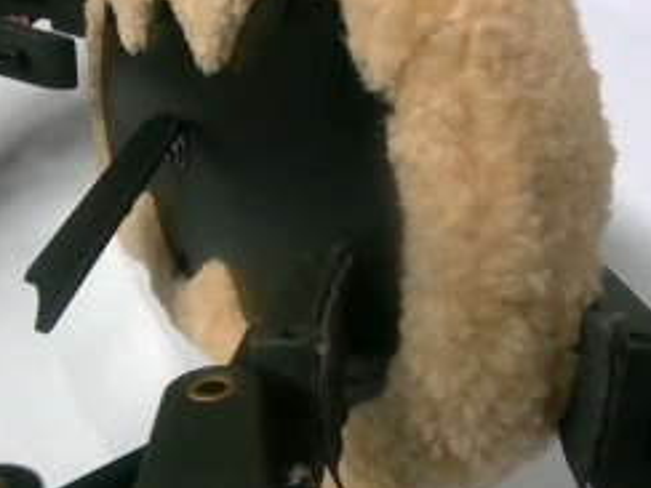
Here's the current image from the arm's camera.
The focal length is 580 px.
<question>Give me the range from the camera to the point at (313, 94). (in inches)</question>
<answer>4.5</answer>
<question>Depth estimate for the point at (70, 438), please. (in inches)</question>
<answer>9.8</answer>
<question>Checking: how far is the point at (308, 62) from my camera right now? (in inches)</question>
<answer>4.5</answer>
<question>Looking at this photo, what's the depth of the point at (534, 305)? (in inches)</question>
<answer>3.1</answer>
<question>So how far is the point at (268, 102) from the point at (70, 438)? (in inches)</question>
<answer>7.2</answer>
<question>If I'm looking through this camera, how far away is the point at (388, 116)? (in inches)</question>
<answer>3.5</answer>
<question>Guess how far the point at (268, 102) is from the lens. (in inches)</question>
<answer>5.6</answer>
